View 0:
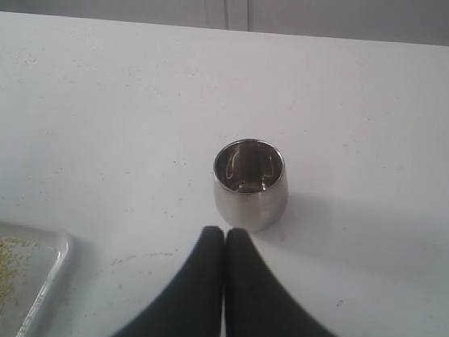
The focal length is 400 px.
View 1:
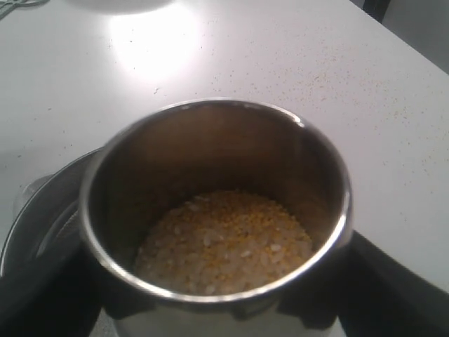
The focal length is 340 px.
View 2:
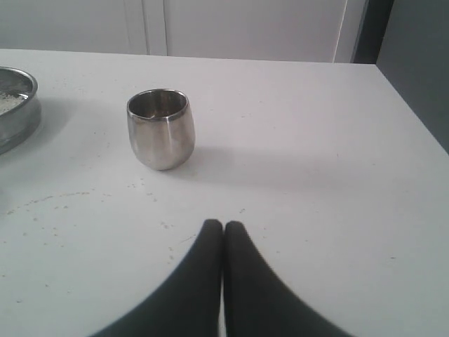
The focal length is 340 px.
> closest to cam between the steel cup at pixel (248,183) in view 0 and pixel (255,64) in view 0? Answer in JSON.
{"value": "steel cup at pixel (248,183) in view 0"}
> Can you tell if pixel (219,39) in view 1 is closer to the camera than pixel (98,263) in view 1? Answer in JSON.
{"value": false}
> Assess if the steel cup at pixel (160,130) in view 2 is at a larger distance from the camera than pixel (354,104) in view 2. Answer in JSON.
{"value": false}
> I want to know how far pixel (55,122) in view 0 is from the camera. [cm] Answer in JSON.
{"value_cm": 55.0}
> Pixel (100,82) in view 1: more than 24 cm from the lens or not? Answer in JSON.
{"value": true}
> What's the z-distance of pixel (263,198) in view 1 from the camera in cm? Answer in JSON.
{"value_cm": 13.7}
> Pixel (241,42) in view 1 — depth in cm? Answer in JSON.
{"value_cm": 60.7}
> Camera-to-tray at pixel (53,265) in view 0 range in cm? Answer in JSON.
{"value_cm": 40.7}
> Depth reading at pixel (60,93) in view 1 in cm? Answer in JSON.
{"value_cm": 48.8}
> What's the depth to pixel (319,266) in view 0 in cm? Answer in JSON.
{"value_cm": 38.8}
